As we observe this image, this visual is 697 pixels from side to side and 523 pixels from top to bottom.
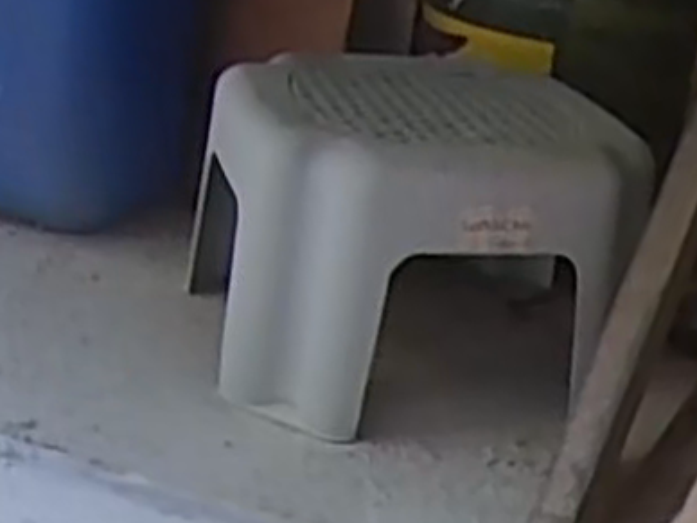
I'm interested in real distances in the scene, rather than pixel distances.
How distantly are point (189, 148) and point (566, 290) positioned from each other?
381 millimetres

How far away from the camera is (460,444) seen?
82.0cm

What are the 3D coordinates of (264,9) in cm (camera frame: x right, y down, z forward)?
(-8.0, -24.0, 126.0)

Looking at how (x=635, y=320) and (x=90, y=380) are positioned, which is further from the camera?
(x=90, y=380)

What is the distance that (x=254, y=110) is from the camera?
2.725 feet

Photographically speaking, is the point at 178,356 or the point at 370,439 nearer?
the point at 370,439

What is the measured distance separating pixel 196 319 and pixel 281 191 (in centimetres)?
20.0

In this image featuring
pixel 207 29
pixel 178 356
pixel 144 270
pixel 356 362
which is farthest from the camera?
pixel 207 29

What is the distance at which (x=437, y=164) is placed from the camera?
78.3cm

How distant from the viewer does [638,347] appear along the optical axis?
28.36 inches

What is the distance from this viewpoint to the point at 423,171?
774mm

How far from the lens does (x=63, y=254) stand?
1.016 m

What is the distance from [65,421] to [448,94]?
34.3 cm

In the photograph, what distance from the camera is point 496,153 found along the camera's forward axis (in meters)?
0.810

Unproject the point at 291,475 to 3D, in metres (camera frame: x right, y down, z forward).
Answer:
(-0.032, 0.121, 0.757)

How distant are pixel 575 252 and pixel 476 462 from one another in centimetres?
14.0

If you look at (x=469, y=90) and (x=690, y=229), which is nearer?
(x=690, y=229)

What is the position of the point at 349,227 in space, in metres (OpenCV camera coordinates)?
(0.001, -0.020, 0.777)

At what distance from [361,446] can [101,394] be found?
166 millimetres

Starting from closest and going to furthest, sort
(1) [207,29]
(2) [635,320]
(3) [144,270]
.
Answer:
1. (2) [635,320]
2. (3) [144,270]
3. (1) [207,29]

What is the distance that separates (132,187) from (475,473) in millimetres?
502

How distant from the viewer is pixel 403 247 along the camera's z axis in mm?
771

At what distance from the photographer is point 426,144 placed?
31.83 inches
